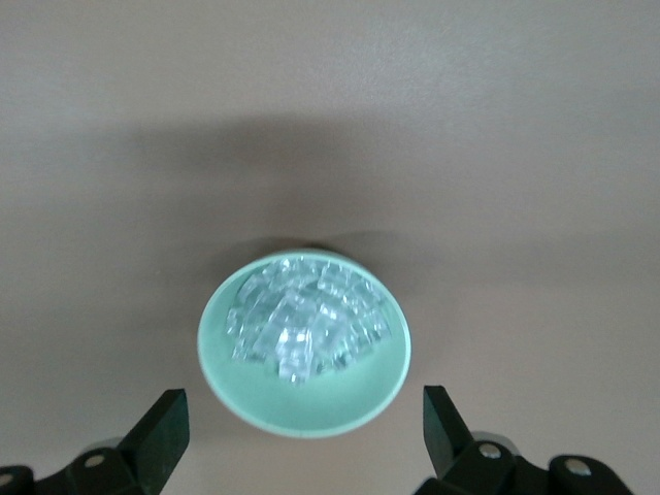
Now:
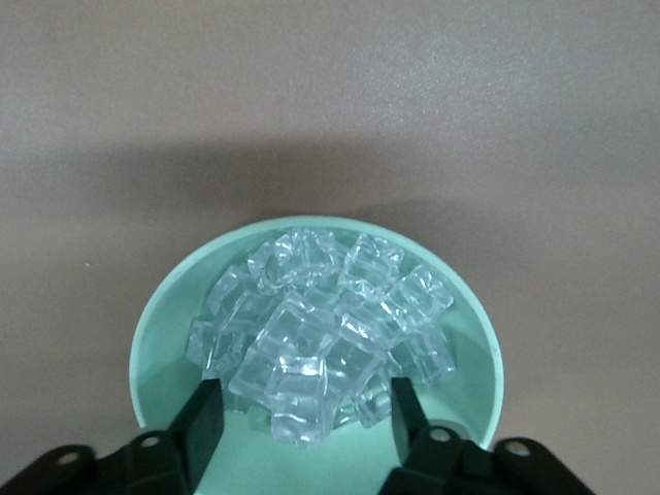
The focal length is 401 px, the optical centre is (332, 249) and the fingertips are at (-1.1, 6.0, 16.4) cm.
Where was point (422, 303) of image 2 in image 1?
[366, 298]
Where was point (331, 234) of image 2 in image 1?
[313, 258]
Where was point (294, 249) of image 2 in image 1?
[291, 266]
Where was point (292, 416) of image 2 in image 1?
[291, 364]
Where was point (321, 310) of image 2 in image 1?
[308, 302]
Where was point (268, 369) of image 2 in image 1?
[276, 336]
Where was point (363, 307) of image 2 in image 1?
[334, 299]
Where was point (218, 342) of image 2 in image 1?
[246, 321]
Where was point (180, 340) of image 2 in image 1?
[223, 320]
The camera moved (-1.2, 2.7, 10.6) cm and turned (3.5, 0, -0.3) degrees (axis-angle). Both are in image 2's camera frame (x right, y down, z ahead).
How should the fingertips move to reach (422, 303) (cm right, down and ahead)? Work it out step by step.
Match in image 1: (366, 298)
Lens distortion: small
Corrected for the turn = (366, 298) rotated by (-3.5, 0, 0.3) degrees = (366, 323)
Parallax in x = 366 - 422 = -56 px
Pixels from centre = 366 - 332 = 34 px
Depth = (focal length × move right - pixels from centre × move ahead) / parallax = (401 × (-1.2) - 34 × 10.6) / (-56) = (-481.2 - 360.4) / (-56) = -841.6 / (-56) = 15.0 cm
Right of the camera = (x - centre x) × depth / focal length = (422 - 332) × 15.0 / 401 = 3.4 cm
Down from the camera = (y - centre y) × depth / focal length = (303 - 249) × 15.0 / 401 = 2.0 cm
Offset = (right, down, depth) - fingertips = (3.4, 2.0, 15.0) - (-1.1, 6.0, 16.4) = (4.5, -4.0, -1.4) cm
Between the fingers? no
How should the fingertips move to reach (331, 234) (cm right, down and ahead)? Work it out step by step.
Match in image 1: (313, 258)
Lens distortion: small
Corrected for the turn = (313, 258) rotated by (-3.5, 0, 0.3) degrees = (313, 282)
Parallax in y = 282 - 234 = 48 px
Pixels from centre = 282 - 249 = 33 px
Depth = (focal length × move down - pixels from centre × move ahead) / parallax = (401 × 2.7 - 33 × 10.6) / 48 = (1082.7 - 349.8) / 48 = 732.9 / 48 = 15.3 cm
Right of the camera = (x - centre x) × depth / focal length = (331 - 332) × 15.3 / 401 = 0.0 cm
Down from the camera = (y - centre y) × depth / focal length = (234 - 249) × 15.3 / 401 = -0.6 cm
Offset = (right, down, depth) - fingertips = (0.0, -0.6, 15.3) - (-1.1, 6.0, 16.4) = (1.1, -6.6, -1.1) cm
Between the fingers? no
